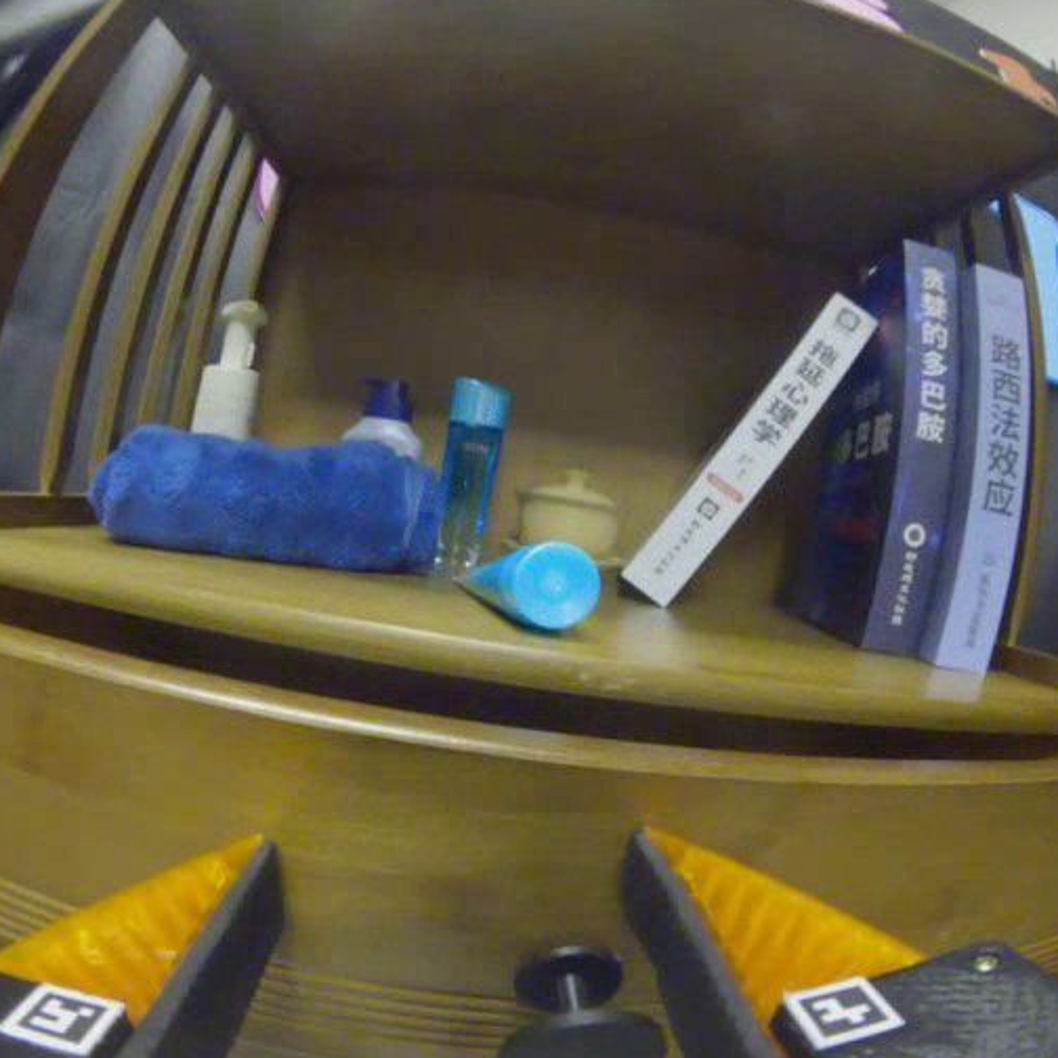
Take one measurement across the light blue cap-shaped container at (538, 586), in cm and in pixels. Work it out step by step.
True size ≈ 3.7 cm
Edges: (504, 555), (588, 616)
Apparent size = √((588 - 504)² + (616 - 555)²) = 104 px
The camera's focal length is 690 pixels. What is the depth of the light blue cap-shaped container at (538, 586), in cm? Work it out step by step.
Depth = focal length · true size / apparent size = 690 · 3.7 / 104 = 24.5 cm
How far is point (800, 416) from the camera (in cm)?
35.5
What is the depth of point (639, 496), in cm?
53.9
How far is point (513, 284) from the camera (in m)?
0.518
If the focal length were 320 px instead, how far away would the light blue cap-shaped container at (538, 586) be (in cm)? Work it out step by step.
Depth = focal length · true size / apparent size = 320 · 3.7 / 104 = 11.4 cm
